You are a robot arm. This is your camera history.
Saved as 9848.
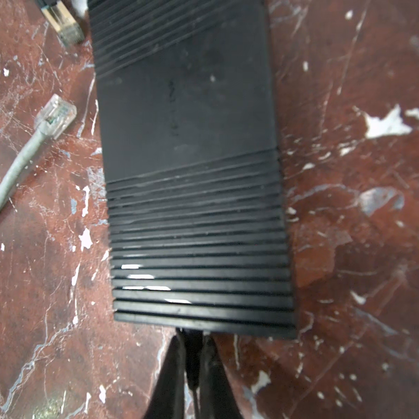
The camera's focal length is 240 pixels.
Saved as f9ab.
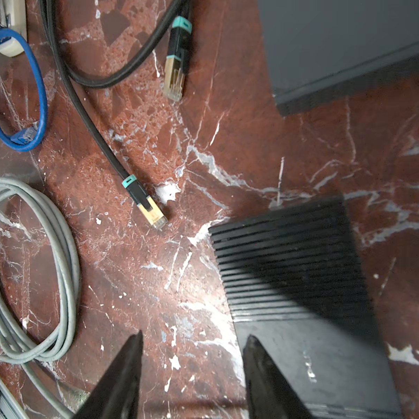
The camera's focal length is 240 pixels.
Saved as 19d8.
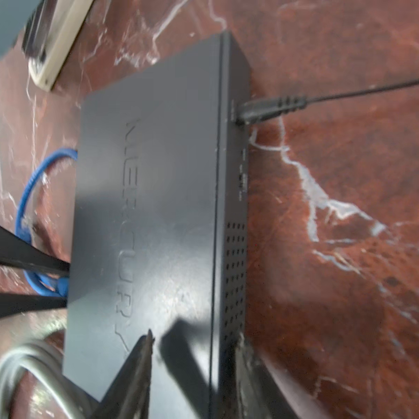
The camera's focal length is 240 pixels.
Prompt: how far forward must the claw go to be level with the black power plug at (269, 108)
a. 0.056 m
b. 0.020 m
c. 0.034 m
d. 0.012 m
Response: c. 0.034 m

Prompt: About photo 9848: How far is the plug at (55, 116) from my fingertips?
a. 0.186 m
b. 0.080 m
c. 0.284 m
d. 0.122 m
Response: d. 0.122 m

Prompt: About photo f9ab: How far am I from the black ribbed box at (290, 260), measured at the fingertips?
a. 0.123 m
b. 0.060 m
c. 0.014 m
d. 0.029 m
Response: b. 0.060 m

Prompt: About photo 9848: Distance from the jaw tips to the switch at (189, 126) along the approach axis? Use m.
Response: 0.020 m

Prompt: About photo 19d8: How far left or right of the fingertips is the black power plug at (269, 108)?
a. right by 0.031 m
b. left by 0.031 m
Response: a. right by 0.031 m

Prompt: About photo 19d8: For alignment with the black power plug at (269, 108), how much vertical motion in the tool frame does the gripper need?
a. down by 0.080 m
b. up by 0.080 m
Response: b. up by 0.080 m

